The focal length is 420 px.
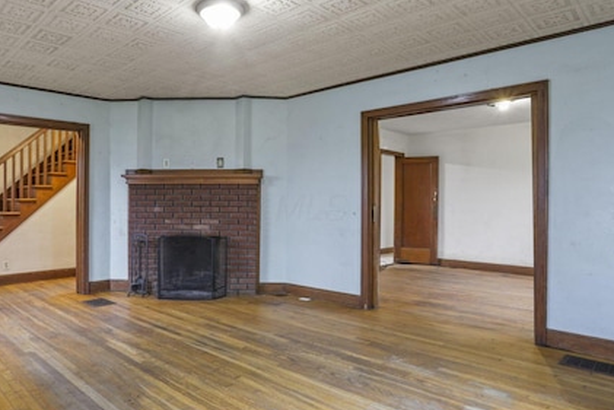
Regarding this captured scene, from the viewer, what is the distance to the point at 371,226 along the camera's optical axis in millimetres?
4797

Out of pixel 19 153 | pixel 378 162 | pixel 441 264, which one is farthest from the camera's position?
pixel 441 264

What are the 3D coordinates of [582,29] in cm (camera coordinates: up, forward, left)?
(136, 357, -210)

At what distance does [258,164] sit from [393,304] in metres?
2.36

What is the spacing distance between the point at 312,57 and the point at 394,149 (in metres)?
4.88

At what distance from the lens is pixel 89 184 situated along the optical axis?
509cm

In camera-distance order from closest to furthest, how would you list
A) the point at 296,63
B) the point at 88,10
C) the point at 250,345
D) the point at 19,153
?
1. the point at 88,10
2. the point at 250,345
3. the point at 296,63
4. the point at 19,153

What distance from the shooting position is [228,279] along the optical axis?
17.3 feet

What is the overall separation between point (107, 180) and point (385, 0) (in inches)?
159

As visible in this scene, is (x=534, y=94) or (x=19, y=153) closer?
(x=534, y=94)

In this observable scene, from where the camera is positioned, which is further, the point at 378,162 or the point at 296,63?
the point at 378,162

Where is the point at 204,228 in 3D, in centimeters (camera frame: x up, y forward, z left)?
(-30, 528, 133)

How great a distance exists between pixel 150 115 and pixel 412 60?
3.23 metres

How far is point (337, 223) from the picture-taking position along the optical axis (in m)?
5.01

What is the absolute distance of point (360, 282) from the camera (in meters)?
4.82

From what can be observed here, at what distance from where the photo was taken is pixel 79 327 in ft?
12.0

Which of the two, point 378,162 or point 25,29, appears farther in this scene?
point 378,162

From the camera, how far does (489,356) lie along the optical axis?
11.2 ft

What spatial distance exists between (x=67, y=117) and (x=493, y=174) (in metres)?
6.98

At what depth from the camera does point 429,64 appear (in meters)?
4.33

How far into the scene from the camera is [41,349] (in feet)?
10.1

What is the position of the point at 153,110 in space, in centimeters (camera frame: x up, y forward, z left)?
(124, 530, 202)

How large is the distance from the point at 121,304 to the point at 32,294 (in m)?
1.42
